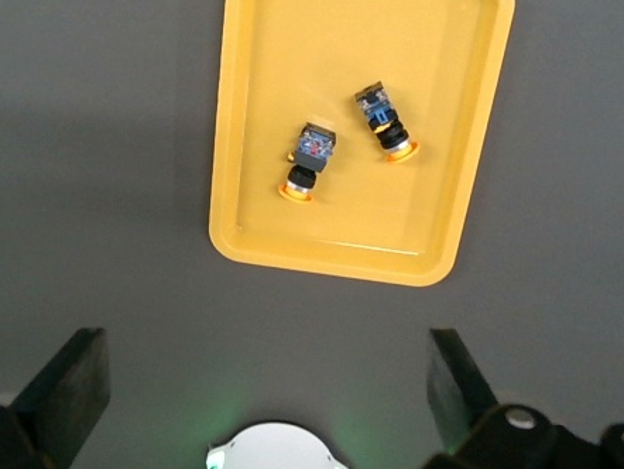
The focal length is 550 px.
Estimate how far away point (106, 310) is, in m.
0.668
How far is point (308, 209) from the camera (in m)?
0.604
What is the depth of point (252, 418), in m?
0.705
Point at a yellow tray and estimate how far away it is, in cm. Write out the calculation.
Pixel: (325, 20)
Edge pixels: (219, 94), (484, 130)
Apparent size = √((484 - 219)² + (130 - 94)²) = 267 px
Actual size ≈ 26.6 cm
Depth = focal length · actual size / apparent size = 550 · 26.6 / 267 = 54.8 cm
